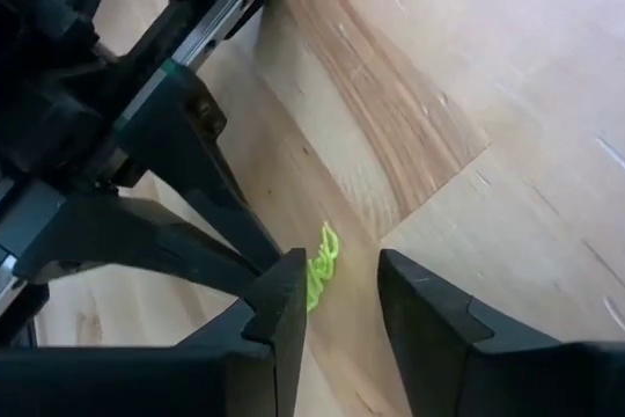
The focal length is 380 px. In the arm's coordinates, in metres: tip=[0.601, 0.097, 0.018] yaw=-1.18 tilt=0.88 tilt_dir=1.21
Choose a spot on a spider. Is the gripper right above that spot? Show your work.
Spider: pixel (323, 269)
Spot straight below the gripper: (369, 273)
Offset right in the picture: about -0.017 m
Offset up in the picture: about 0.001 m
Picture right, in the arm's axes = (cos(yaw), sin(yaw)) = (cos(-1.18), sin(-1.18)) = (0.381, -0.925)
Picture up, in the arm's axes = (-sin(yaw), cos(yaw)) = (0.925, 0.381)
Move = offset right * picture right + offset up * picture up = -0.017 * (0.381, -0.925) + 0.001 * (0.925, 0.381) = (-0.006, 0.016) m
Goal = tip + move = (0.601, 0.097) + (-0.006, 0.016) = (0.595, 0.113) m
Length of the move = sqrt((-0.006)^2 + 0.016^2) = 0.017 m
Lined up (within 0.02 m)? 0.017 < 0.02, so yes
